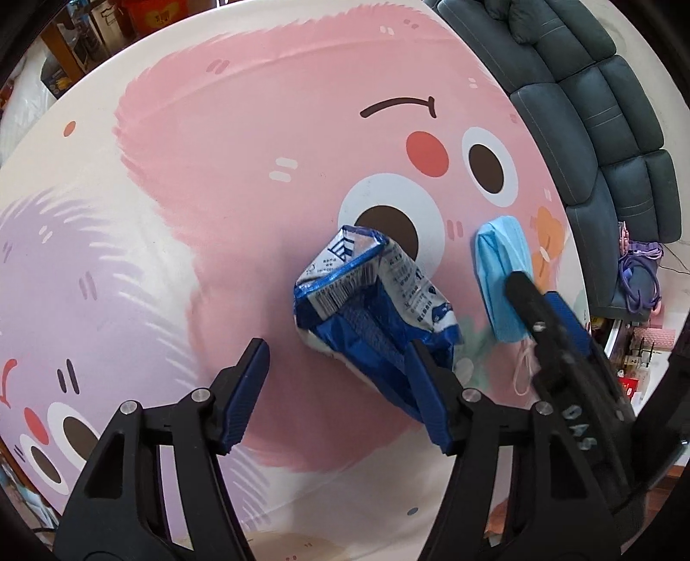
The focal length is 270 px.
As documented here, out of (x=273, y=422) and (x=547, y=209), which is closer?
(x=273, y=422)

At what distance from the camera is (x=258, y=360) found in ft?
0.346

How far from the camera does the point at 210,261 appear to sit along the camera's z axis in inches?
4.99

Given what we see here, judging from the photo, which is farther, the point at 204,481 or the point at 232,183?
the point at 232,183

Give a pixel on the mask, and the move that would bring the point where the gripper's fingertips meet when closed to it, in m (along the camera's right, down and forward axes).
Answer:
(503, 276), offset (0.113, -0.031, 0.025)

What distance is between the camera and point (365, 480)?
144 mm

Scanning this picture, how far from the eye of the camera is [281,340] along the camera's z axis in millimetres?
135

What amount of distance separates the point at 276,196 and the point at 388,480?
0.206 meters

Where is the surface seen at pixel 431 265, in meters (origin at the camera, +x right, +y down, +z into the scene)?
(0.059, -0.004, 0.161)

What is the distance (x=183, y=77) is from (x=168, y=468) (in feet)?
0.843

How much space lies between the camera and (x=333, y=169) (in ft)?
0.480

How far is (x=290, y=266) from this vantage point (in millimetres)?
138

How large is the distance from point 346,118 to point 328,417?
184 mm

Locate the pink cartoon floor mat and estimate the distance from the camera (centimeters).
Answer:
(259,143), 13.5 centimeters

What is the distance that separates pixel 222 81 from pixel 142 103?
0.057m

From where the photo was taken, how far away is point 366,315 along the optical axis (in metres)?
0.118

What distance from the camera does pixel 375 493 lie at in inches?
5.76

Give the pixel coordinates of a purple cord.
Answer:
[638,276]

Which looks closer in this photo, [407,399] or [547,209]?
[407,399]

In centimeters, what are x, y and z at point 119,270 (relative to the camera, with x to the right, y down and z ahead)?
(-12.0, -0.1, 11.1)
